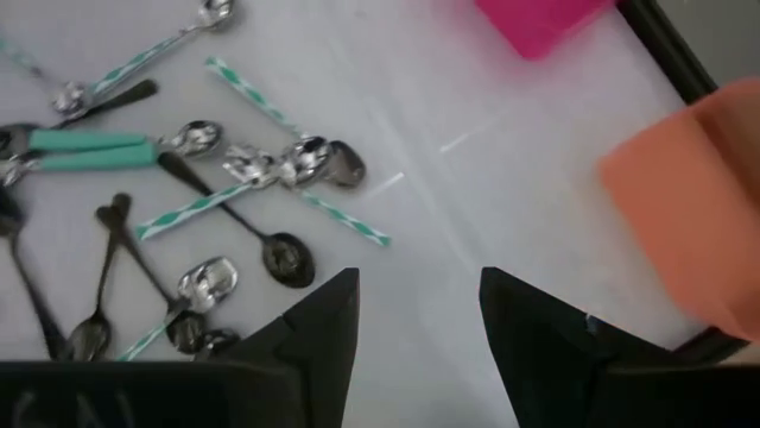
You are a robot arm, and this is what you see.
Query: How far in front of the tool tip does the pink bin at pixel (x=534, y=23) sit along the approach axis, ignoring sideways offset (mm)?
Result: 276
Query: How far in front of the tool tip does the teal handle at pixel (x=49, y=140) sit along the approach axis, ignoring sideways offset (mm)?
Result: 276
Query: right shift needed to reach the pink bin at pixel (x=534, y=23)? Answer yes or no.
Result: Yes.
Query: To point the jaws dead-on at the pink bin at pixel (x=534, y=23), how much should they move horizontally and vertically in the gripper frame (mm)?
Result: right: 123, up: 97
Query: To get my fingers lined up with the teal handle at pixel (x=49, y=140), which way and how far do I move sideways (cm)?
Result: left: 33.5
